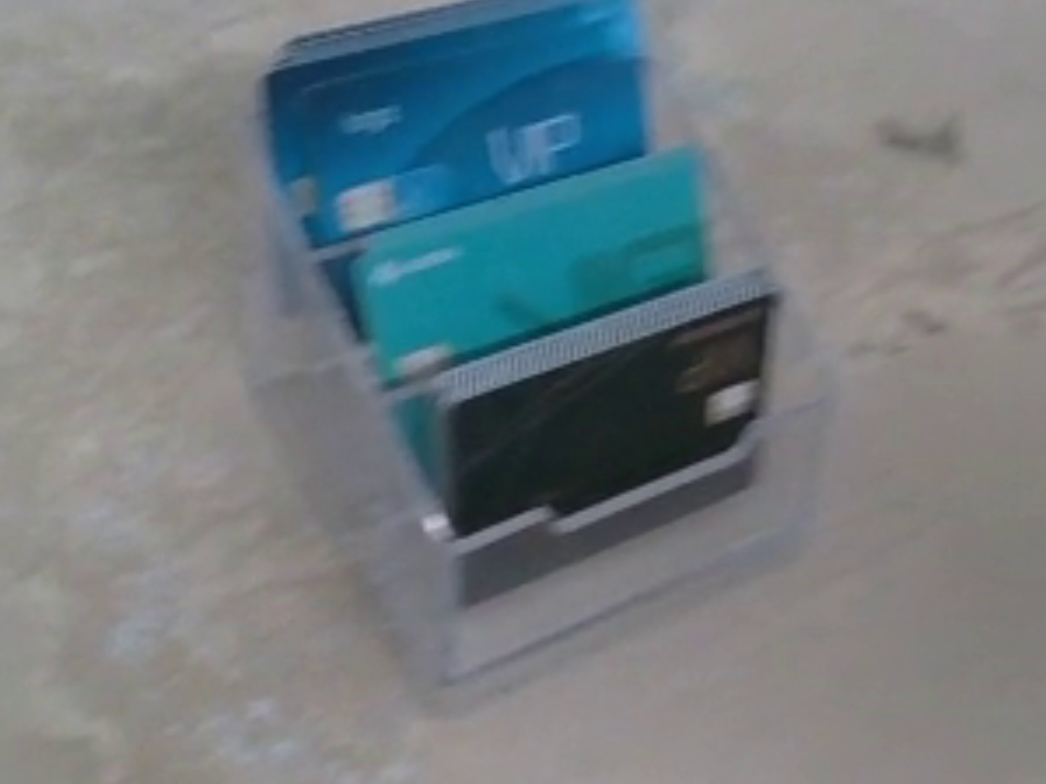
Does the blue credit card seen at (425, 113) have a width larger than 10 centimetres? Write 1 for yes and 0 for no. 0
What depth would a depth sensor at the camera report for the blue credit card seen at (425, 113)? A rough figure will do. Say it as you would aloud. twenty-nine centimetres
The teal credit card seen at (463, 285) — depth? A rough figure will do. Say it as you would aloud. twenty-nine centimetres
